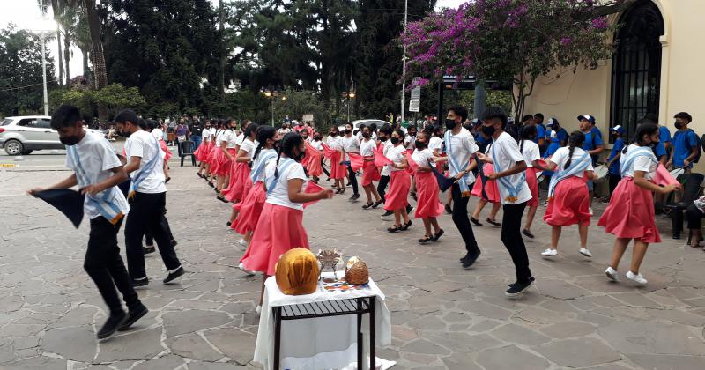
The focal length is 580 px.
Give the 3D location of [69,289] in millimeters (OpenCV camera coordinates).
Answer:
(-3023, 1114, 6191)

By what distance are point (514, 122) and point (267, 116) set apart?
3484 cm

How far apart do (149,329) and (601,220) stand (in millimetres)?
4837

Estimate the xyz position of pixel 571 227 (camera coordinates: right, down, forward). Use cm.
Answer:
(367, 72, 973)

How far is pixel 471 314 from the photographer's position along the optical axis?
542 cm

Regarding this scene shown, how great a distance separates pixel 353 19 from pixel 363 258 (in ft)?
128

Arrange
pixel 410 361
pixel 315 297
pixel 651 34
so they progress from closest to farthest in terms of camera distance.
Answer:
pixel 315 297, pixel 410 361, pixel 651 34

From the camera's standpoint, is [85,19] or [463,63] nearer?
[463,63]

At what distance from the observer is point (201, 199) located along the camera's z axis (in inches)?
508

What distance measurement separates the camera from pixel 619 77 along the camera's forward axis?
41.3ft

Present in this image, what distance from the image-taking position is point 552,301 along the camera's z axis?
5789 millimetres

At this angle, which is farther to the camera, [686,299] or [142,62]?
[142,62]

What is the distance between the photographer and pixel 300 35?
45312mm

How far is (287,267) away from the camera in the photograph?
11.6ft

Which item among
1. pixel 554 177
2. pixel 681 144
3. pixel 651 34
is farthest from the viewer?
pixel 651 34

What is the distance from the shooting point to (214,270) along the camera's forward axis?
699cm

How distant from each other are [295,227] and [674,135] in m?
8.14

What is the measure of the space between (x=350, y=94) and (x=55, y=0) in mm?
19821

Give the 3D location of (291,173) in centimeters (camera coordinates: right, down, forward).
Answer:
(-49, -10, 464)

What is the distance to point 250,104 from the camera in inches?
1913

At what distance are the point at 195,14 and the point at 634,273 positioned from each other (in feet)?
126

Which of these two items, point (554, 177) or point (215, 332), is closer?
point (215, 332)

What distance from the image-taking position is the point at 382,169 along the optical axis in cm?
1157
